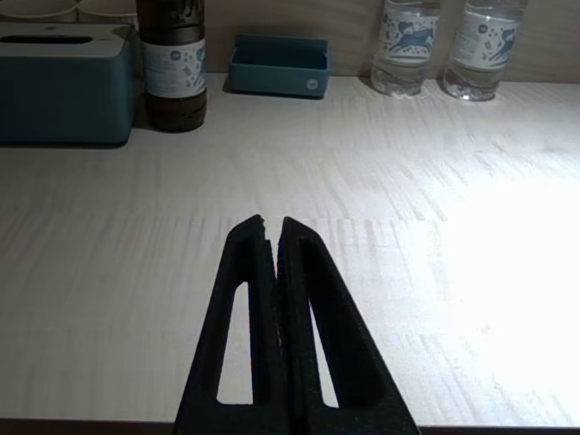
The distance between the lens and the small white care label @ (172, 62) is 54 centimeters.
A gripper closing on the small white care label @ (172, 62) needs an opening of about 6 centimeters.
